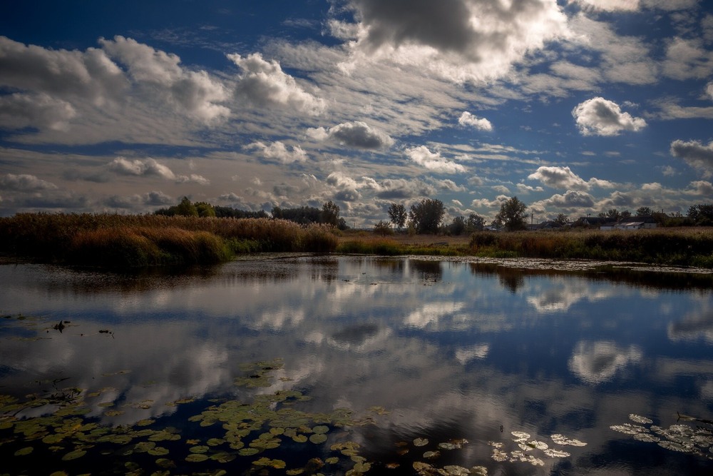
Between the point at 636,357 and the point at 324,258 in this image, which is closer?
the point at 636,357

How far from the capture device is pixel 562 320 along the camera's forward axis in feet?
30.3

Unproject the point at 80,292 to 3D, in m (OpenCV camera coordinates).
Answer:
(-7.09, 1.39, 11.45)

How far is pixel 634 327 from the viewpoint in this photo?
28.8 ft

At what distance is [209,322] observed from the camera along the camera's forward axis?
8.38 meters

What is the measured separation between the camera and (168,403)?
182 inches

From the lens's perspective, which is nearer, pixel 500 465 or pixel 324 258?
pixel 500 465

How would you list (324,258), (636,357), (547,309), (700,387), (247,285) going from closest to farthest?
(700,387)
(636,357)
(547,309)
(247,285)
(324,258)

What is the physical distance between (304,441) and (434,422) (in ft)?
4.23

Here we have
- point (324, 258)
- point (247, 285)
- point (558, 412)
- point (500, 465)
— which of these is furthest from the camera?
point (324, 258)

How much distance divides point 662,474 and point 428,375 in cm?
261

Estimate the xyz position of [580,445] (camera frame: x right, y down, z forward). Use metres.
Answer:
(1.99, 1.84, 3.95)

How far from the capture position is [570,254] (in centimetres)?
2948

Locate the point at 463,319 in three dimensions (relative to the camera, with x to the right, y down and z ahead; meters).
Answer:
(2.22, 1.68, 9.22)

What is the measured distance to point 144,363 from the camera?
5941 mm

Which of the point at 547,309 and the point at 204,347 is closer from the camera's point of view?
the point at 204,347

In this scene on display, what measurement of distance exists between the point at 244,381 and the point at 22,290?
9.64 m

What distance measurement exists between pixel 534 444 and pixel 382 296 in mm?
8069

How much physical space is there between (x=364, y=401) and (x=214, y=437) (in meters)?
1.59

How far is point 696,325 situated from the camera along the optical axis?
29.7 feet

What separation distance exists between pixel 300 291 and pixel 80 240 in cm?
1232

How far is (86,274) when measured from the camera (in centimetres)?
1493

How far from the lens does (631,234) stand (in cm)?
2769
